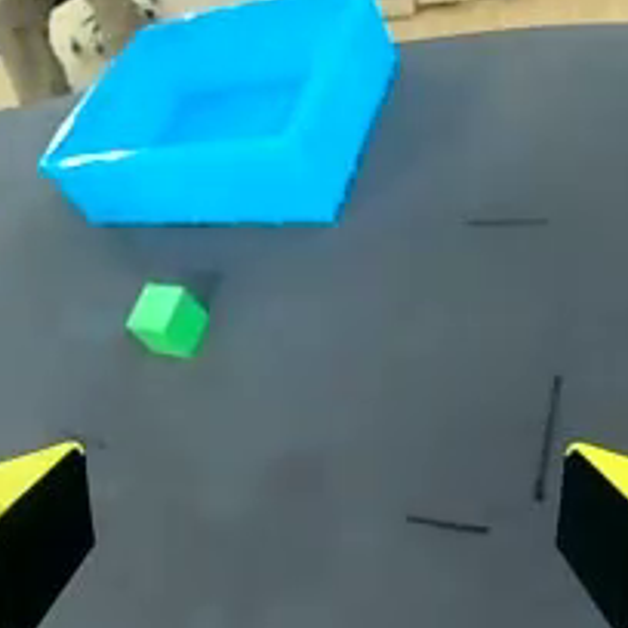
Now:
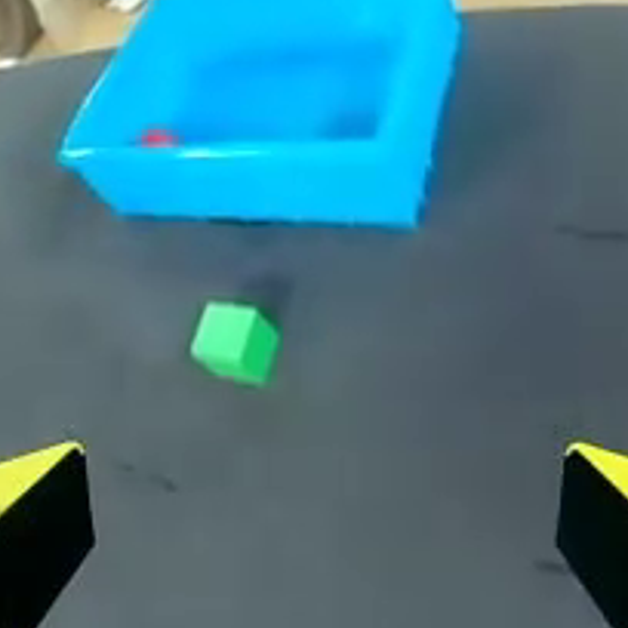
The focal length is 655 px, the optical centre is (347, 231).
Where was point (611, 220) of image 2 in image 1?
[512, 208]
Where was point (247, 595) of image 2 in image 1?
[154, 545]
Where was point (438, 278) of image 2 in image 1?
[350, 265]
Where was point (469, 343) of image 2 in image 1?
[370, 319]
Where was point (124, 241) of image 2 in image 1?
[95, 246]
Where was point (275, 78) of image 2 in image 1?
[237, 105]
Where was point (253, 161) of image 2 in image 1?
[190, 161]
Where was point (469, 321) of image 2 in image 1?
[372, 301]
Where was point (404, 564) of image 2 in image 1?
[291, 518]
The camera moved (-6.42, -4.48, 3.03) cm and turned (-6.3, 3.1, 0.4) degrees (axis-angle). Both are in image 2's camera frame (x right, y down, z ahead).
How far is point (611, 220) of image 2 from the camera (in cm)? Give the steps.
In image 1: (512, 208)
Lens distortion: too large to triangulate
Depth by eye ~ 31.5 cm
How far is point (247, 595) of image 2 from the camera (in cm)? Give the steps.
In image 1: (154, 545)
Lens distortion: too large to triangulate
Depth by eye ~ 26.9 cm
